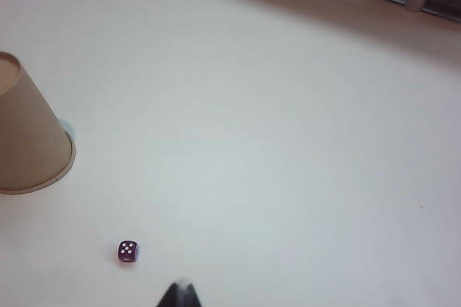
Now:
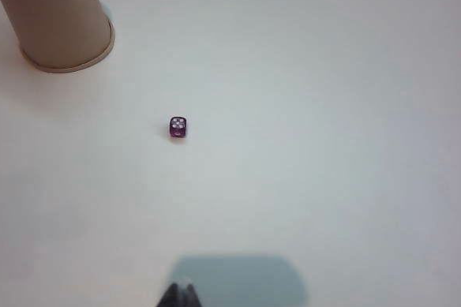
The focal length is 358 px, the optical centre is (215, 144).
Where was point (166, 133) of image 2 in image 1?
[115, 258]
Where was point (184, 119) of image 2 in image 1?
[134, 243]
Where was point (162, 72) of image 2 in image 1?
[118, 191]
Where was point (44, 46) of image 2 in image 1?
[1, 171]
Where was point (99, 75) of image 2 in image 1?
[56, 195]
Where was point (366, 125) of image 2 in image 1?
[318, 245]
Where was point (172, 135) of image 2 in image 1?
[122, 260]
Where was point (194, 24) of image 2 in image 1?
[154, 142]
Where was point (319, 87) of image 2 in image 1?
[271, 204]
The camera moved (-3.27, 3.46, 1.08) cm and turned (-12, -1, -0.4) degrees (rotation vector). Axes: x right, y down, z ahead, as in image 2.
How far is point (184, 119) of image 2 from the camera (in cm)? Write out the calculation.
In image 1: (134, 243)
Lens distortion: small
With the camera's turn undone = (134, 243) rotated by (12, 1, 0.4) degrees = (143, 165)
Disparity in y = 165 - 119 = 46 px
Pixels from centre = 165 - 144 = 21 px
Depth = (focal length * move down - pixels from centre * move ahead) / disparity = (358 * 3.46 - 21 * 1.08) / 46 = (1238.68 - 22.68) / 46 = 1216 / 46 = 26.4 cm
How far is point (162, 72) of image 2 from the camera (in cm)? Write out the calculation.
In image 1: (118, 191)
Lens distortion: small
With the camera's turn undone = (118, 191) rotated by (12, 1, 0.4) degrees = (125, 115)
Disparity in y = 115 - 72 = 43 px
Pixels from centre = 115 - 144 = -29 px
Depth = (focal length * move down - pixels from centre * move ahead) / disparity = (358 * 3.46 - (-29) * 1.08) / 43 = (1238.68 - (-31.32)) / 43 = 1270 / 43 = 29.5 cm
